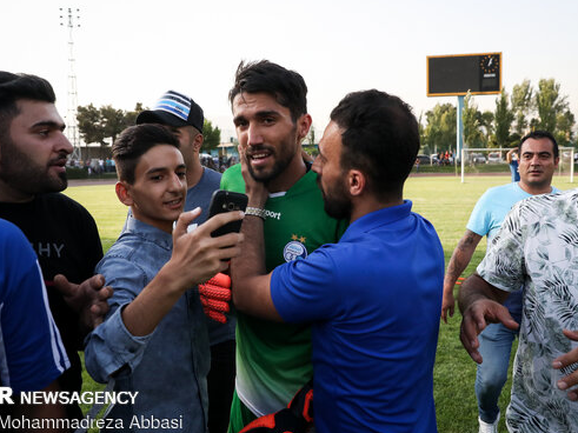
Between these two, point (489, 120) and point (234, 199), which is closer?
point (234, 199)

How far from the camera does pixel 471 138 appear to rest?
179ft

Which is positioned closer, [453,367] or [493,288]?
[493,288]

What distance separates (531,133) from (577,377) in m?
3.94

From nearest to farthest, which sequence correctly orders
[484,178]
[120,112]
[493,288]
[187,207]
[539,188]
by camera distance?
[493,288], [187,207], [539,188], [484,178], [120,112]

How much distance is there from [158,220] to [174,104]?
1911mm

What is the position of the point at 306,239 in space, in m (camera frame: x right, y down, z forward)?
(0.08, 0.11, 2.16)

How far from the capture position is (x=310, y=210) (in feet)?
7.25

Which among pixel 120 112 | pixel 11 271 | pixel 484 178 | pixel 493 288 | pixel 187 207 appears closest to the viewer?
pixel 11 271

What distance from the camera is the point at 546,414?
199 cm

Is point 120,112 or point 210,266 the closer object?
point 210,266

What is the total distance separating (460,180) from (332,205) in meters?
34.7

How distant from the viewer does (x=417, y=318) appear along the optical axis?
5.78ft

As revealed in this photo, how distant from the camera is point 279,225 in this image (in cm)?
221

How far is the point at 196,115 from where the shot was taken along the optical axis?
3946mm

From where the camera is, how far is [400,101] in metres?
1.87

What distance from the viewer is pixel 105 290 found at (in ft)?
5.80

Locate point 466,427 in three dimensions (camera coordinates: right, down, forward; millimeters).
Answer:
(1580, 1879, 4047)

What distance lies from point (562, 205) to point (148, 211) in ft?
6.24

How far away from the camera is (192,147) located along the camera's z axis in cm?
387

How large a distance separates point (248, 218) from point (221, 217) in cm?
37

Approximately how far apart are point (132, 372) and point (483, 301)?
1.52 metres

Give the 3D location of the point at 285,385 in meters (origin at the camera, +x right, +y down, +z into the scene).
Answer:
(-0.02, 0.80, 2.14)
